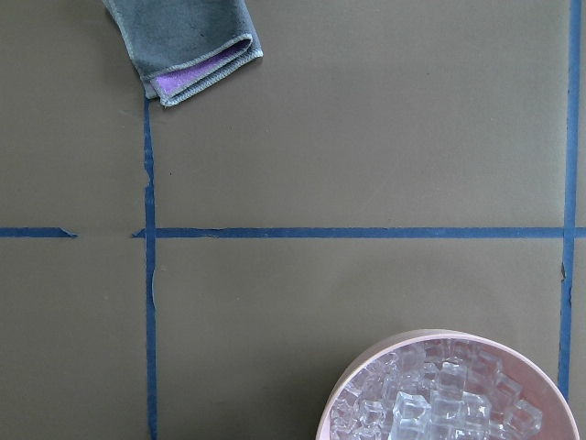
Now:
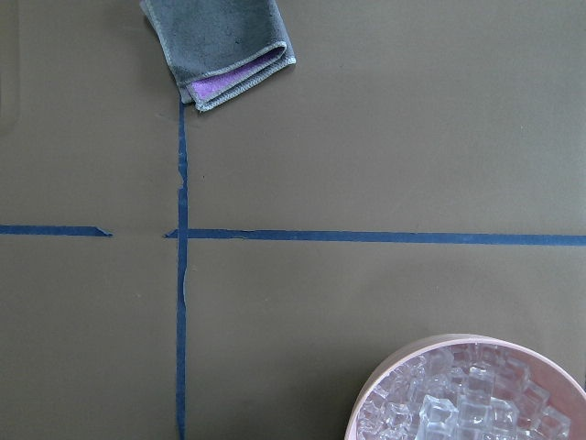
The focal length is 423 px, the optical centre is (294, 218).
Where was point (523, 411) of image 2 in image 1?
[495, 405]
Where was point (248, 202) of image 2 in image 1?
[217, 199]
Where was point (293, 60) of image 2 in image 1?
[260, 52]
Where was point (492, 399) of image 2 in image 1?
[464, 394]
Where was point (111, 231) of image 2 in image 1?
[75, 232]
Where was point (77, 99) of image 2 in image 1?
[37, 95]
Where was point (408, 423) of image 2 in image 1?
[382, 420]
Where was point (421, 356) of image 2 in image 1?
[393, 352]
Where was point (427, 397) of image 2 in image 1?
[400, 394]
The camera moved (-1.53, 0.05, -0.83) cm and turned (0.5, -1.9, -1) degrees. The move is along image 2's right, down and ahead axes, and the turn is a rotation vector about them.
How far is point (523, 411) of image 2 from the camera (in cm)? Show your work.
Same point in image 1: (495, 405)
Lens distortion: small
Corrected for the turn = (495, 405) rotated by (-0.5, 1.9, 1) degrees = (510, 416)
Disparity in x = 510 − 523 = -13 px
Pixels from centre = 510 − 294 = 216 px
Depth = (focal length × move right − pixels from centre × move ahead) ÷ disparity = (423 × (-1.53) − 216 × (-0.83)) ÷ (-13) = (-647.19 − (-179.28)) ÷ (-13) = -467.91 ÷ (-13) = 36.0 cm
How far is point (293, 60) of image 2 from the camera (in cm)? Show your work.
Same point in image 1: (260, 52)
Lens distortion: small
Corrected for the turn = (260, 52) rotated by (-0.5, 1.9, 1) degrees = (277, 56)
Disparity in x = 277 − 293 = -16 px
Pixels from centre = 277 − 294 = -17 px
Depth = (focal length × move right − pixels from centre × move ahead) ÷ disparity = (423 × (-1.53) − (-17) × (-0.83)) ÷ (-16) = (-647.19 − 14.11) ÷ (-16) = -661.3 ÷ (-16) = 41.3 cm
